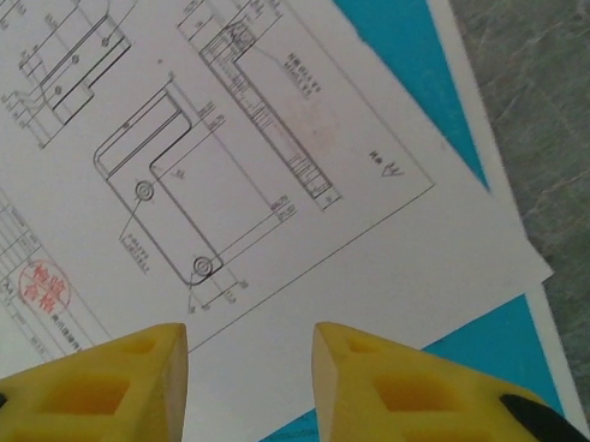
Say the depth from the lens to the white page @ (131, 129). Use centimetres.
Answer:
Its depth is about 17.7 cm.
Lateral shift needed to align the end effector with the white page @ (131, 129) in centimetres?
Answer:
Maybe 4.5 cm to the left.
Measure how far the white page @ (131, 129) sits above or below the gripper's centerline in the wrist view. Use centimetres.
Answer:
I'd say 0.8 cm up.
